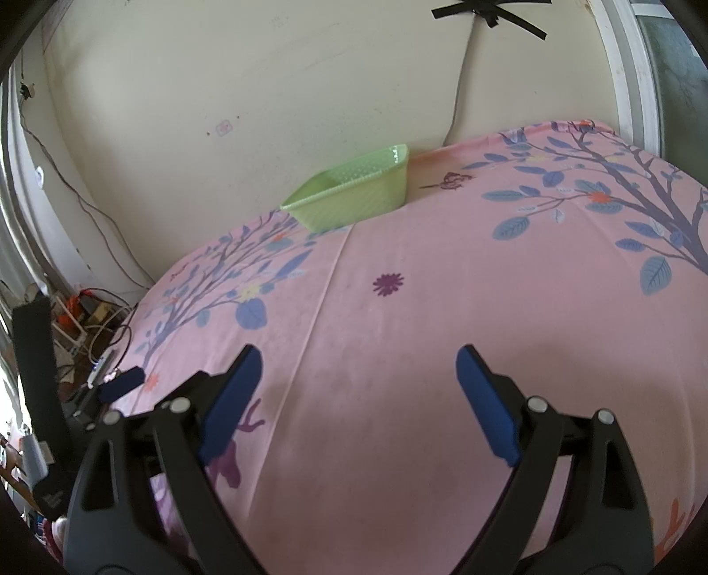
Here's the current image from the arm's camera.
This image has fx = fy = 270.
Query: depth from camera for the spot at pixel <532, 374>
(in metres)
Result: The camera is 0.110 metres from the spot at pixel <532, 374>.
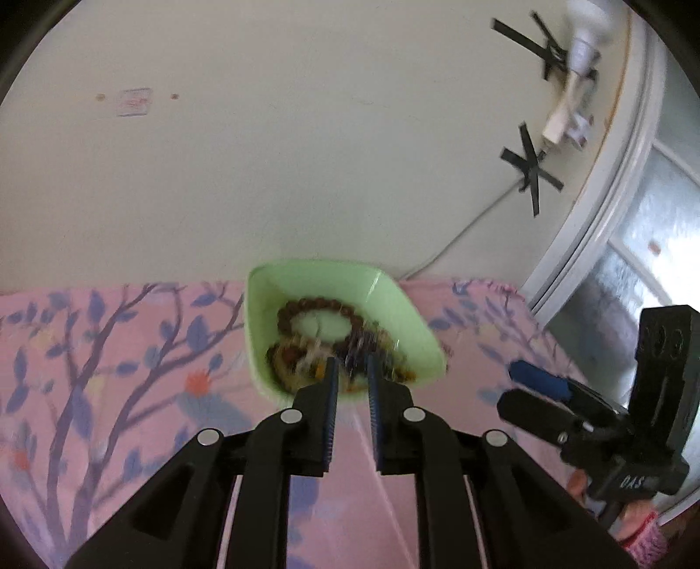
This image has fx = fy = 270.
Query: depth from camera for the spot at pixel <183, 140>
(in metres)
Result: The camera is 0.168 metres from the spot at pixel <183, 140>.
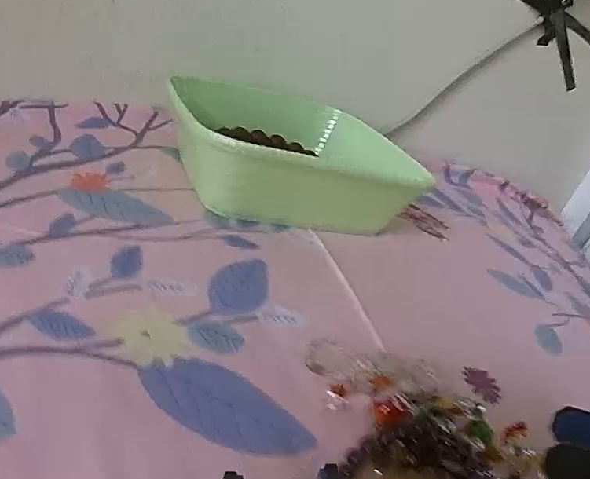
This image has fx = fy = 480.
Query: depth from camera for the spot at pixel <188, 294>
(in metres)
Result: The camera is 0.220 metres from the spot at pixel <188, 294>.
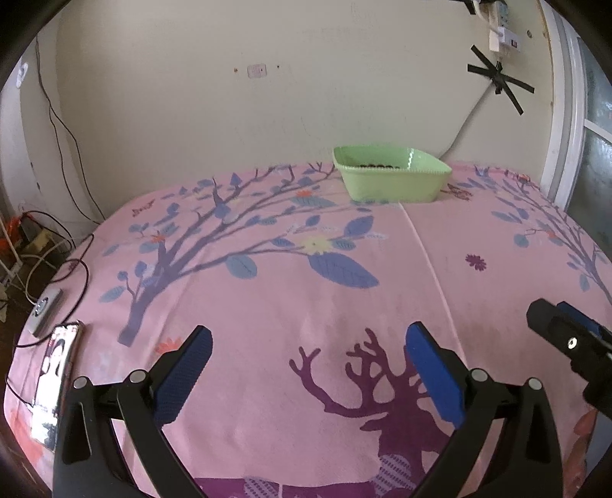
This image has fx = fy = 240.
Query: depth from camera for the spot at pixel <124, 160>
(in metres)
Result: The camera is 0.400 metres from the spot at pixel <124, 160>.
